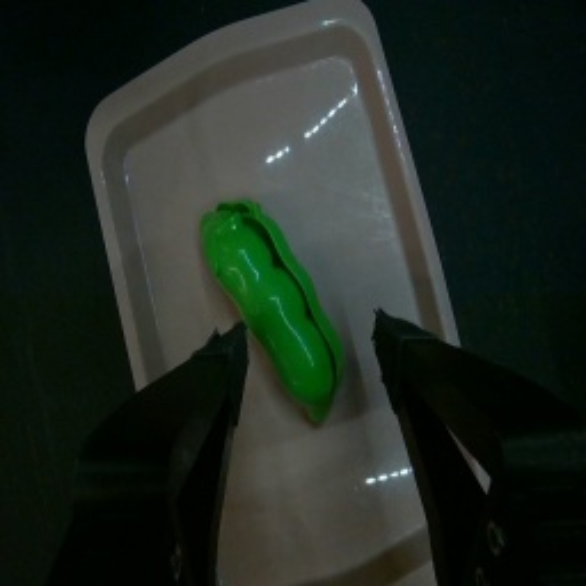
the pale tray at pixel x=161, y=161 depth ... 18.3 cm
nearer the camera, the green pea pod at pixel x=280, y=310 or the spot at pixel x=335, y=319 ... The green pea pod at pixel x=280, y=310
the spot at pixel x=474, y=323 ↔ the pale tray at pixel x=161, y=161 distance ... 16.9 cm
